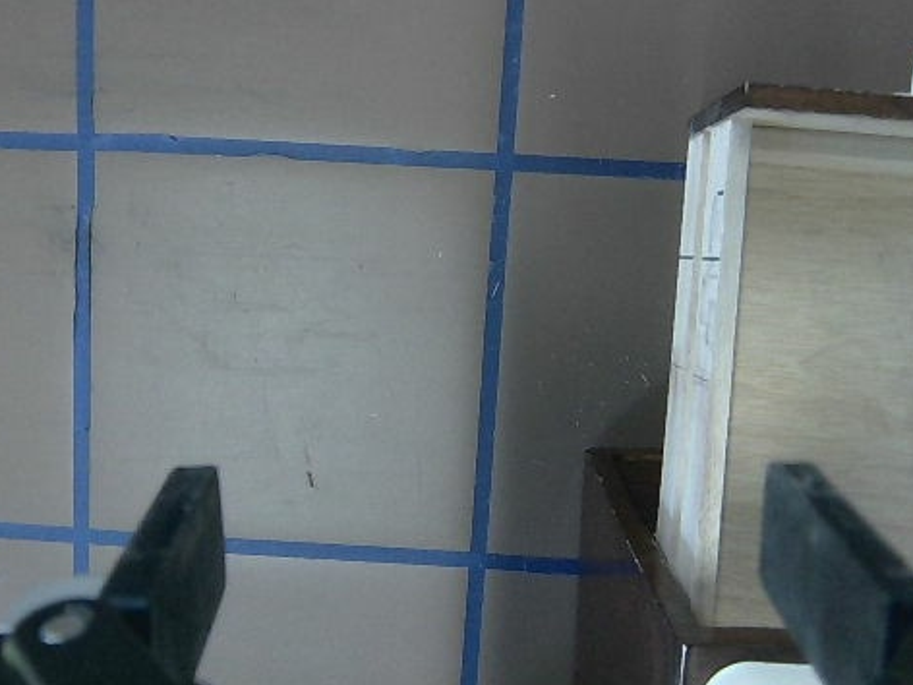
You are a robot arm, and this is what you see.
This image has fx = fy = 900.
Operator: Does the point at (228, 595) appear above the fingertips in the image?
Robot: no
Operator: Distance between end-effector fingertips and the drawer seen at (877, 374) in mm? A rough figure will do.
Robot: 304
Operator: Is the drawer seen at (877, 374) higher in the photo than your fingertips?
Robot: yes
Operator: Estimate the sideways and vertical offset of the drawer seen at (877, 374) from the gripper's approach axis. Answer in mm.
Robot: right: 182 / down: 62
